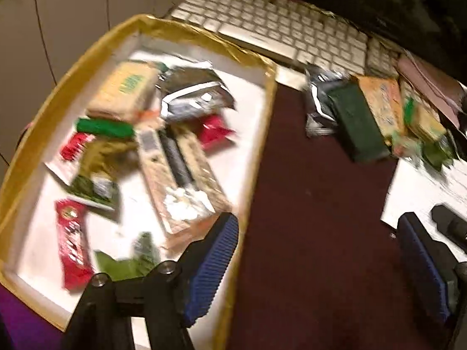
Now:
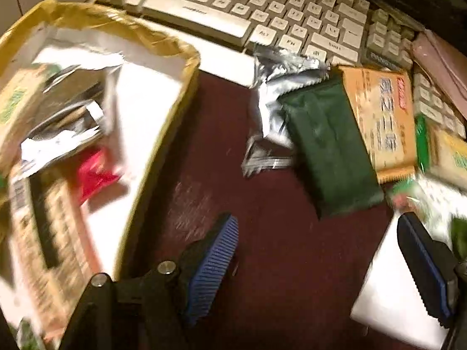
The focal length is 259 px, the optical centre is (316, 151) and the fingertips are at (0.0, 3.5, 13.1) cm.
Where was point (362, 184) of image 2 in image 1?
[377, 144]
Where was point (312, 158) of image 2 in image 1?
[348, 128]
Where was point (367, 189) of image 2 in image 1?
[380, 147]
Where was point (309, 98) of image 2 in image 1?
[341, 93]
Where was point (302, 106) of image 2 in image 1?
[338, 98]
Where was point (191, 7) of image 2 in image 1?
[255, 36]
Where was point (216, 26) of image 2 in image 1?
[275, 50]
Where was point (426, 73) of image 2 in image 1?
[408, 81]
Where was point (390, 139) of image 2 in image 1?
[389, 119]
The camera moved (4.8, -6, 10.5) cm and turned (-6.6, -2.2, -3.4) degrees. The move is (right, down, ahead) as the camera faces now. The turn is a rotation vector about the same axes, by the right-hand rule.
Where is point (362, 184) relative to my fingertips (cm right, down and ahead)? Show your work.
Match in image 1: (377, 144)
Lens distortion: small
Corrected for the turn = (377, 144) rotated by (6.6, 2.2, 3.4) degrees = (389, 118)
Shift in y = 118 - 184 = -66 px
Pixels from centre = 118 - 151 = -33 px
Depth = (focal length * move down - pixels from centre * move ahead) / shift = (259 * (-6) - (-33) * 10.5) / (-66) = (-1554 - (-346.5)) / (-66) = -1207.5 / (-66) = 18.3 cm
Right of the camera = (x - centre x) * depth / focal length = (362 - 316) * 18.3 / 259 = 3.3 cm
Down from the camera = (y - centre y) * depth / focal length = (184 - 151) * 18.3 / 259 = 2.3 cm
From the fingertips = (right, down, depth) - fingertips = (3.3, 2.3, 18.3) - (0.0, 3.5, 13.1) = (3.3, -1.2, 5.2) cm
Between the fingers? no
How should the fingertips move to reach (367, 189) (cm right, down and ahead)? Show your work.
Match in image 1: (380, 147)
Lens distortion: small
Corrected for the turn = (380, 147) rotated by (6.6, 2.2, 3.4) degrees = (392, 121)
Shift in y = 121 - 189 = -68 px
Pixels from centre = 121 - 151 = -30 px
Depth = (focal length * move down - pixels from centre * move ahead) / shift = (259 * (-6) - (-30) * 10.5) / (-68) = (-1554 - (-315)) / (-68) = -1239 / (-68) = 18.2 cm
Right of the camera = (x - centre x) * depth / focal length = (367 - 316) * 18.2 / 259 = 3.6 cm
Down from the camera = (y - centre y) * depth / focal length = (189 - 151) * 18.2 / 259 = 2.7 cm
From the fingertips = (right, down, depth) - fingertips = (3.6, 2.7, 18.2) - (0.0, 3.5, 13.1) = (3.6, -0.8, 5.1) cm
Between the fingers? no
